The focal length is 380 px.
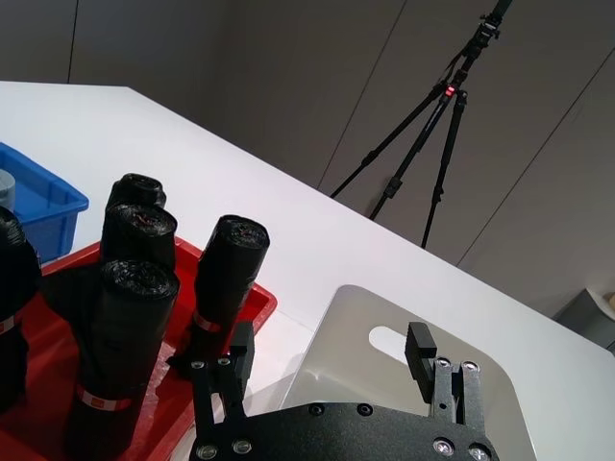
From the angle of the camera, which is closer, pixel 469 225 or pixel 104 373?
pixel 104 373

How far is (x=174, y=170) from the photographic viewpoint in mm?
770

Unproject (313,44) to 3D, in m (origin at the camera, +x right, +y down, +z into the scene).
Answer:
(0.032, -1.306, 2.601)

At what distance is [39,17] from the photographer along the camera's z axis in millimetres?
1362

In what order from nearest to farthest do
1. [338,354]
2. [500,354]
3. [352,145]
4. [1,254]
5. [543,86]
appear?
[1,254] < [338,354] < [500,354] < [543,86] < [352,145]

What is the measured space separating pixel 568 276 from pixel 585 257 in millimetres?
163

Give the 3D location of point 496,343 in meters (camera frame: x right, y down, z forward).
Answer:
(0.375, 0.221, 0.752)

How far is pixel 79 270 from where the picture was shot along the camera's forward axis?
0.235 metres

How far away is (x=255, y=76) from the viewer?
9.226 feet

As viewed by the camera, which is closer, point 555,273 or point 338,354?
point 338,354

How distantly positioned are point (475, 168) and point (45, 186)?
267.0 centimetres

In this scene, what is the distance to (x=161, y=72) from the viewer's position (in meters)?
2.007

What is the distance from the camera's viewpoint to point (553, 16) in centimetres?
219.3

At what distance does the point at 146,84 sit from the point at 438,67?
1831 mm

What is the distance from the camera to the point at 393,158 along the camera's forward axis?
2872mm

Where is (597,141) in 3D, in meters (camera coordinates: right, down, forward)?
(1.772, -0.564, 2.300)

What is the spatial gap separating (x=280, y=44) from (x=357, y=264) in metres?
2.373

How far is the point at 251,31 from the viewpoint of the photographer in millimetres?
2672

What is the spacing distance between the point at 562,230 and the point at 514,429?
2.662 metres

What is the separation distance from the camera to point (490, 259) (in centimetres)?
277.9

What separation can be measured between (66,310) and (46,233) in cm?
22.0

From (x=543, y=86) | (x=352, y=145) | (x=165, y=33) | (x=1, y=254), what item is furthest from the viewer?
(x=352, y=145)

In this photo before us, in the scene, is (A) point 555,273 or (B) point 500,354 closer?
(B) point 500,354
